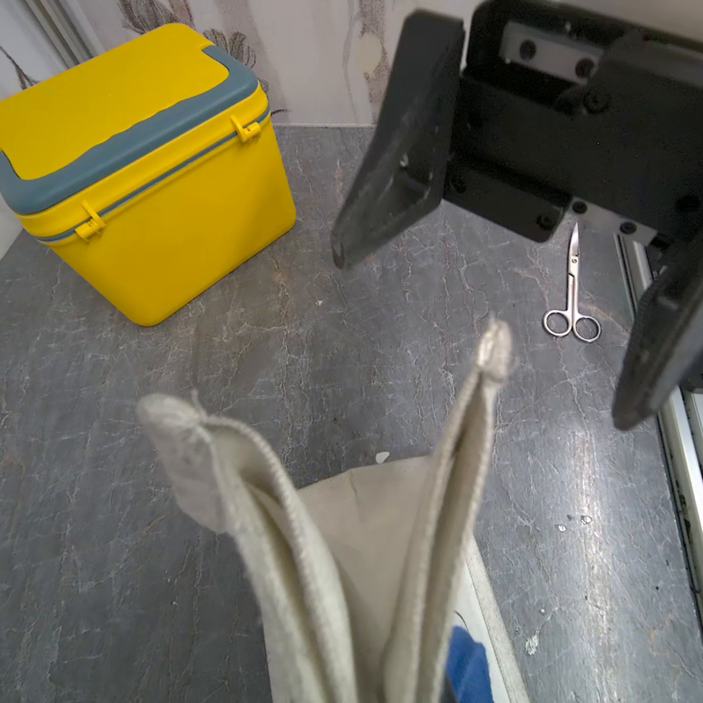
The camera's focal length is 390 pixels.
1. Width across the yellow box at (129, 157), please. In meters, please. Just the number.
0.188
